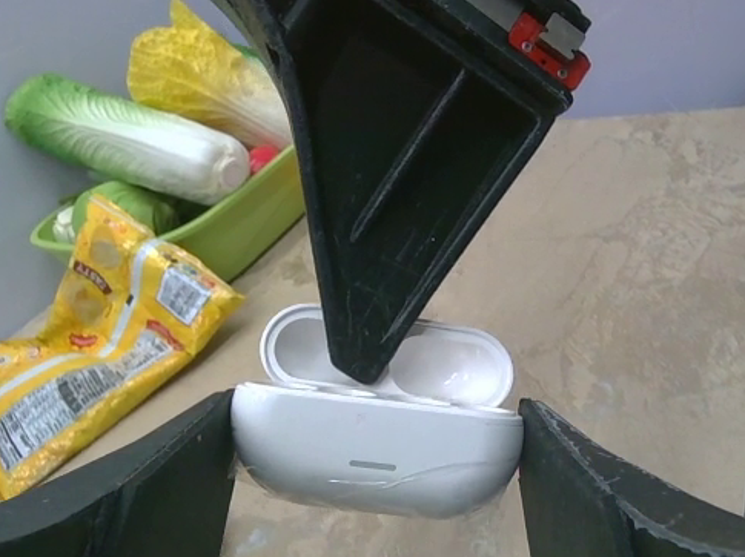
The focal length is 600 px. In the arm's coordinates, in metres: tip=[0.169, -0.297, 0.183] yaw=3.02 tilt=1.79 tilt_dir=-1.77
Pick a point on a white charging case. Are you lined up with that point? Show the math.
White charging case: pixel (423, 442)
Spot straight below the gripper: (377, 419)
Error right in the picture ≈ 0.013 m
Error up in the picture ≈ -0.019 m
Picture right, in the arm's axes = (cos(yaw), sin(yaw)) = (cos(3.02), sin(3.02)) = (-0.993, 0.121)
Picture up, in the arm's axes = (-sin(yaw), cos(yaw)) = (-0.121, -0.993)
Move = error right · picture right + error up · picture up = 0.013 · (-0.993, 0.121) + (-0.019) · (-0.121, -0.993) = (-0.011, 0.020) m
New position = tip + move = (0.169, -0.297) + (-0.011, 0.020) = (0.158, -0.277) m
Length of the move = √((-0.011)² + 0.020²) = 0.023 m
Lined up (within 0.02 m)? 0.023 ≥ 0.02, so no
